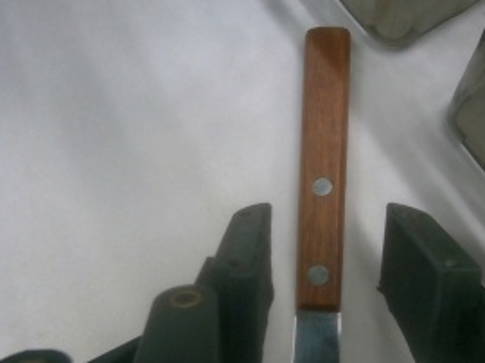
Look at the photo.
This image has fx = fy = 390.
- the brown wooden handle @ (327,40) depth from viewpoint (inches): 5.3
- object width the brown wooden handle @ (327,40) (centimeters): 1.3
